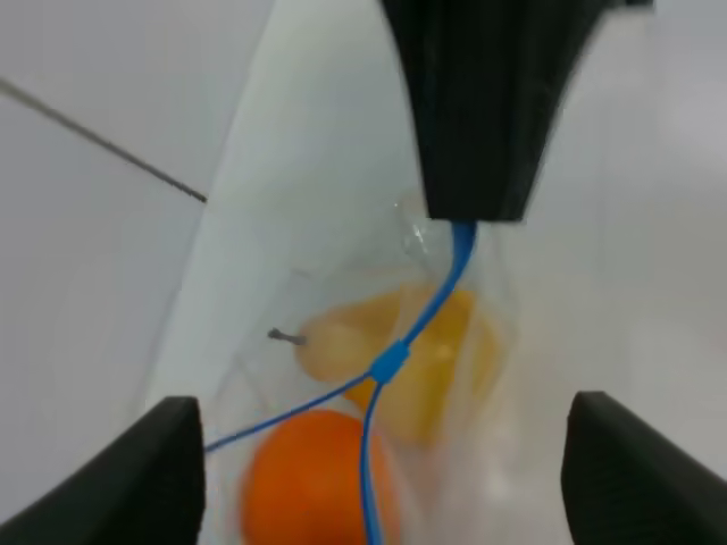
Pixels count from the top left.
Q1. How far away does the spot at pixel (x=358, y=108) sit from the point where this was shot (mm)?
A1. About 477 millimeters.

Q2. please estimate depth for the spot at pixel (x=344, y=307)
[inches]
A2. About 16.6 inches.

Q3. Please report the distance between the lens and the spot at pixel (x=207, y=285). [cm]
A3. About 48.5 centimeters.

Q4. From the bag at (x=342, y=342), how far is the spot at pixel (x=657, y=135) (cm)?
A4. About 20.6 centimeters.

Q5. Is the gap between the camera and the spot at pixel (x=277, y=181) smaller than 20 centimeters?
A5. No.

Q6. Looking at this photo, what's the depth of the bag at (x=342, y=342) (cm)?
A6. About 41.1 centimeters.

